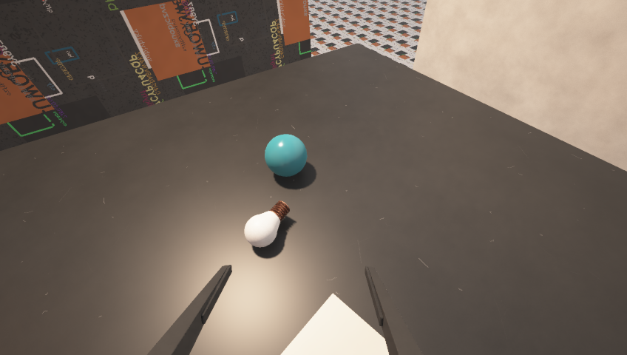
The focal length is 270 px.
Tell me how far it is between the ball @ column 285, row 155 and the bulb @ column 265, row 225. (Unit: mm) Just the number.
Answer: 72
Using depth, how far is the spot at column 282, row 161 from the spot at column 44, row 185 (mm)? Just the number.
Answer: 270
Depth estimate for the bulb @ column 265, row 225, please. (Unit: mm) Just the number.
Answer: 214
Quick one: depth of the ball @ column 285, row 155 (mm)? Just the number.
Answer: 255
How much is the distance from the spot at column 156, row 132 to the spot at column 211, row 242 (mm)? Just the number.
Answer: 204
Based on this photo, what's the distance between the spot at column 1, row 177 and the spot at column 431, row 89 (mm)? Just the number.
Answer: 548
